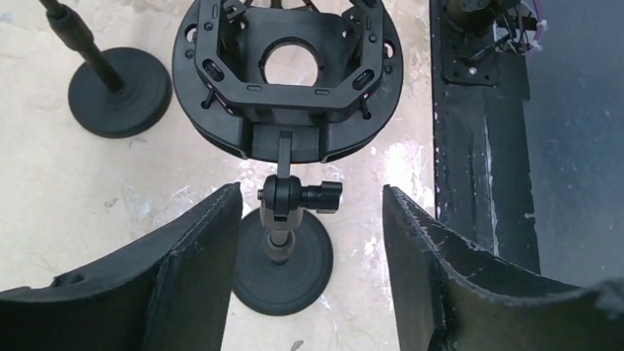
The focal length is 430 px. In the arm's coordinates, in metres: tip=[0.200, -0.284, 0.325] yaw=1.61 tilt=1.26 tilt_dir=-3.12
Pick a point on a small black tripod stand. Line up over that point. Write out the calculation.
Small black tripod stand: at (119, 87)
Where the gripper would land: (307, 225)
Gap right in the image ≈ -0.207 m
Gap up in the image ≈ 0.187 m
Image right, in the arm's axes = (cos(yaw), sin(yaw)) = (cos(1.61), sin(1.61)) = (-0.039, 0.999)
Image up, in the arm's axes = (-sin(yaw), cos(yaw)) = (-0.999, -0.039)
Move = gap right · image right + gap up · image up = -0.207 · (-0.039, 0.999) + 0.187 · (-0.999, -0.039) = (-0.179, -0.214) m
New position = tip + move = (0.200, -0.284) + (-0.179, -0.214) = (0.021, -0.498) m
Distance to move = √((-0.179)² + (-0.214)²) = 0.279 m
Lined up before the move (within 0.02 m)? 0.279 ≥ 0.02, so no
